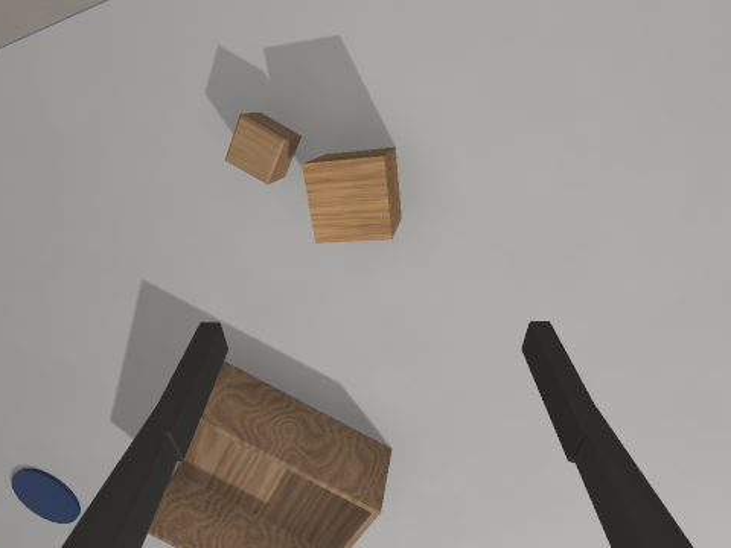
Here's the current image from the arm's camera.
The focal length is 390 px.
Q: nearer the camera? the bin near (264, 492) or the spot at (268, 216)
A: The spot at (268, 216)
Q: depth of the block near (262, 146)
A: Approx. 23.3 cm
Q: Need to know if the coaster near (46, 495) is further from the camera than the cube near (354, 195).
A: Yes
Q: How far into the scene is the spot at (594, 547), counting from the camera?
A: Approx. 34.7 cm
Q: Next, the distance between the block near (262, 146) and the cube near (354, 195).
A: Approx. 6.5 cm
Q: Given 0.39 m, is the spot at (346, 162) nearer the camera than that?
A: Yes
